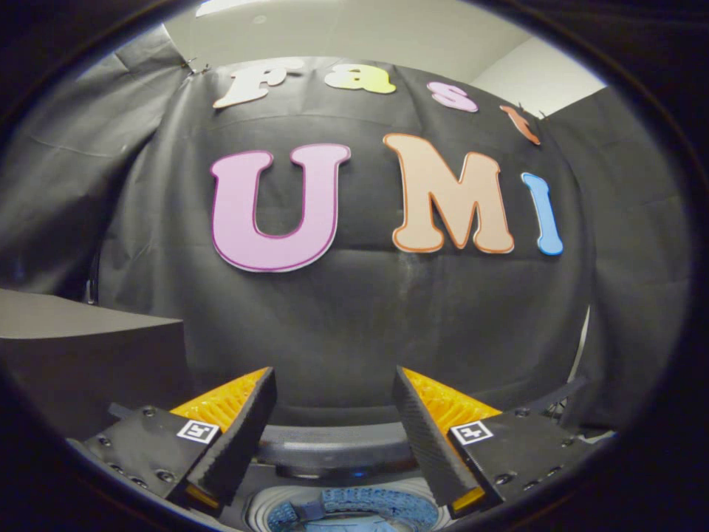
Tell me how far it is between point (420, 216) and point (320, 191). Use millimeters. About 206 mm.
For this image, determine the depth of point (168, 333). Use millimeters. About 190 mm.
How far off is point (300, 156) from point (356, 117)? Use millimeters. About 206 mm.
